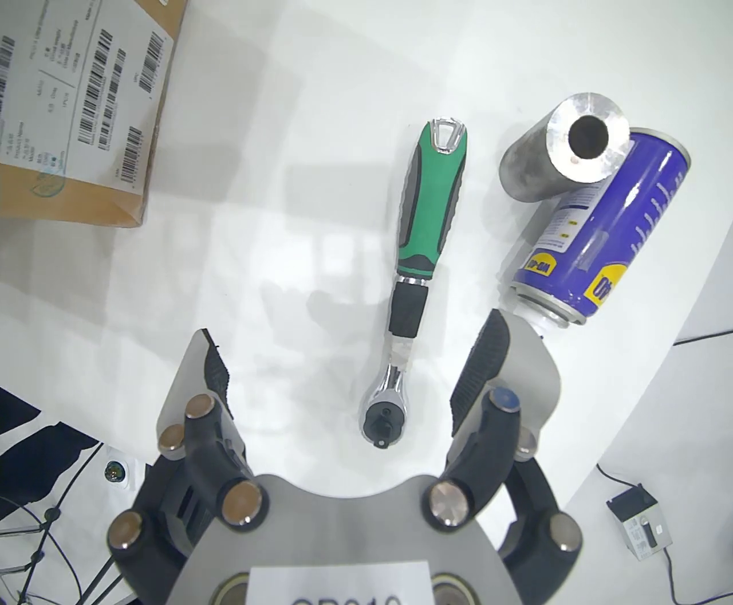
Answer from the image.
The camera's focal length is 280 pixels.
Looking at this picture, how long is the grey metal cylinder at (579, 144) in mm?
about 60 mm
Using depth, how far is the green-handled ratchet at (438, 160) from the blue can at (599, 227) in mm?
about 81 mm
